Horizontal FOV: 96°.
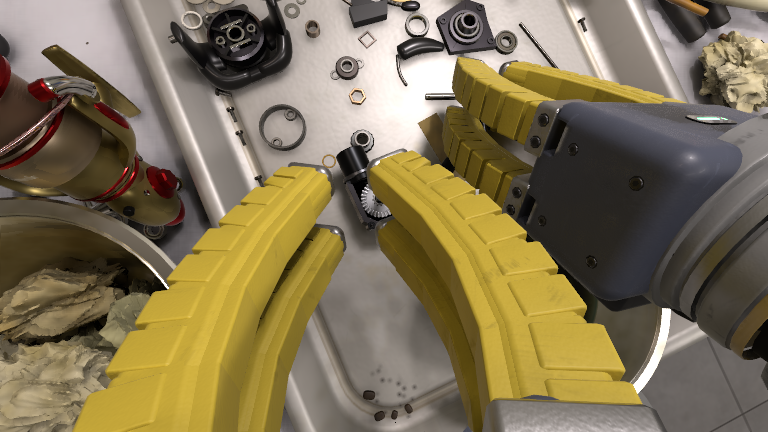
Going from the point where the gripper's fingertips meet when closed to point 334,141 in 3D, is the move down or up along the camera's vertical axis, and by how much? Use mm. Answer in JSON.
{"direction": "up", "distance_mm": 49}

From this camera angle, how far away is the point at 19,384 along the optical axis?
155 mm

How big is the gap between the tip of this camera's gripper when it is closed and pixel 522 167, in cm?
7.6

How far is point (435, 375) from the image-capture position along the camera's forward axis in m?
0.234

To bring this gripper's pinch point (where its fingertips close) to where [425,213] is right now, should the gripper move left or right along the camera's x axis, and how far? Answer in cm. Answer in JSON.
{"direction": "right", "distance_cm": 2.4}

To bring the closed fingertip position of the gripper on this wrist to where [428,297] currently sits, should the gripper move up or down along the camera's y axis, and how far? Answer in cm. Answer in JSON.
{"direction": "down", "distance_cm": 3.1}

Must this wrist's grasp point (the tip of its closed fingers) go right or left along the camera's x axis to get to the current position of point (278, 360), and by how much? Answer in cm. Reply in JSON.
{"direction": "left", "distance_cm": 1.9}

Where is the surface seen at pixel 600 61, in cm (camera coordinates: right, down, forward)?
(16.4, -11.7, 26.1)

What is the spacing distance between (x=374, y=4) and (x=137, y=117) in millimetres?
181

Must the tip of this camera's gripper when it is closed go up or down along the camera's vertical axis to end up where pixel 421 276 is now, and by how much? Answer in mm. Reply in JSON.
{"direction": "down", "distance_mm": 25}

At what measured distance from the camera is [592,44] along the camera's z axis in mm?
262

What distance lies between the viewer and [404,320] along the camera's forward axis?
23.5 centimetres

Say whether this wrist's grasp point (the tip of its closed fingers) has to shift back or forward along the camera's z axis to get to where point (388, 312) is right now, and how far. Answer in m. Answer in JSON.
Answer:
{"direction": "forward", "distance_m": 0.088}

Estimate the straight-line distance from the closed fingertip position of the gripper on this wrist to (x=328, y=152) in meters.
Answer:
0.105

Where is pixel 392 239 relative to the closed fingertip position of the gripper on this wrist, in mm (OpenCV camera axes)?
(16, 13, -5)

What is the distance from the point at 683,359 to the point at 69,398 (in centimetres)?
141.1

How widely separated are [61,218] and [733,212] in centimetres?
24.9

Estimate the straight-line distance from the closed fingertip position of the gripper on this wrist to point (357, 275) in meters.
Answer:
0.099

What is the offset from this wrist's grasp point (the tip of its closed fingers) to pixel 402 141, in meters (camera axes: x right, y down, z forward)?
(0.025, -0.050, 0.098)

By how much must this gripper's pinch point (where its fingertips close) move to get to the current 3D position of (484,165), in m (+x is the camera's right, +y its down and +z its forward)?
(0.058, -0.020, 0.012)
